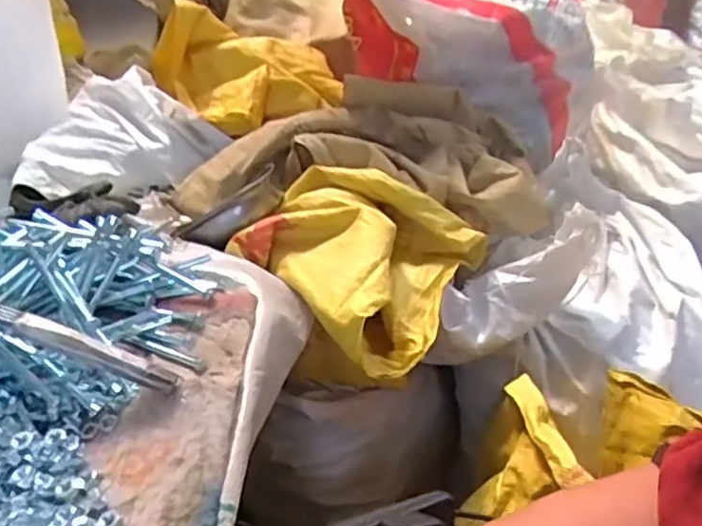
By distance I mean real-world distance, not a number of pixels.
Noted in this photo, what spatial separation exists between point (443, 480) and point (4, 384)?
532 mm

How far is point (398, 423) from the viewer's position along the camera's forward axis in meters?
0.785

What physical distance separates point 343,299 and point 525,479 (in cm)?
23.9

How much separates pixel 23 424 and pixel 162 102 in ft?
1.739

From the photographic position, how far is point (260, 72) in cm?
84.0

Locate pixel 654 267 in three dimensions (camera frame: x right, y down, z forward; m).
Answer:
(0.388, 0.006, 0.832)

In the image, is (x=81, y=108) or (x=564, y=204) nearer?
(x=564, y=204)

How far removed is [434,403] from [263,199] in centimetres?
33.9

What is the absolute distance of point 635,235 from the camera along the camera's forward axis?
2.803 ft

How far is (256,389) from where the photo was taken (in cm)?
49.6

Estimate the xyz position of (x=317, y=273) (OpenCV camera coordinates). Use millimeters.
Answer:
(-30, 10, 599)

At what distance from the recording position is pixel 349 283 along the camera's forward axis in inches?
23.03

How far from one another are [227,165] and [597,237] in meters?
0.431

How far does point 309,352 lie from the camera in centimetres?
71.1

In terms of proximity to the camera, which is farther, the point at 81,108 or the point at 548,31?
the point at 81,108

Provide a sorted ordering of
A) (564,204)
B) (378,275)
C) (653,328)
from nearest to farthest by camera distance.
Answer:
(378,275) → (653,328) → (564,204)

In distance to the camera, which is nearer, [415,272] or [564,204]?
[415,272]

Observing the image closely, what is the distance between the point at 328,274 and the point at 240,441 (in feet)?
0.625

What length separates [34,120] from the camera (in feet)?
3.782

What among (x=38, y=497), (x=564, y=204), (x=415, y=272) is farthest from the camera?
(x=564, y=204)

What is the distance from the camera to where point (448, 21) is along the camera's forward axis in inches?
29.96

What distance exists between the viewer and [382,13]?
0.746 metres

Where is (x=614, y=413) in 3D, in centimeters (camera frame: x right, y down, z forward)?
(26.5, 15.1, 65.4)
